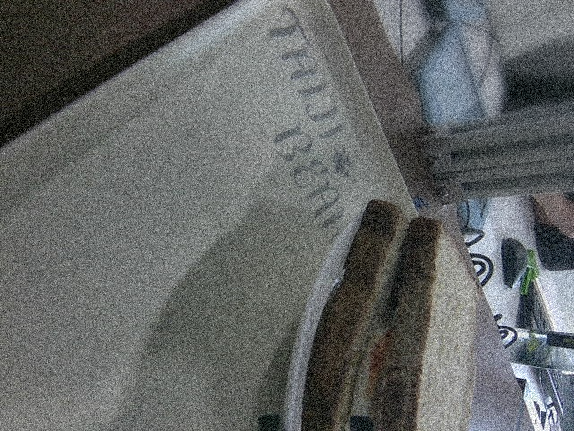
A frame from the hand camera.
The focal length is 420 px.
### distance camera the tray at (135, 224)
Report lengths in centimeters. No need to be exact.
16 centimeters

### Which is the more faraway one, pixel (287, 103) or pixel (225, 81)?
pixel (287, 103)

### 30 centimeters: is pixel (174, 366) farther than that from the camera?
no

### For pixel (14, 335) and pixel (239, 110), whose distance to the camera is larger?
pixel (239, 110)

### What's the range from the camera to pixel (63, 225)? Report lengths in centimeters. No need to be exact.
14 centimeters

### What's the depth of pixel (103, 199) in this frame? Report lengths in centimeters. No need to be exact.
15 centimeters

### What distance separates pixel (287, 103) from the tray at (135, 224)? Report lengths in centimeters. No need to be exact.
11 centimeters

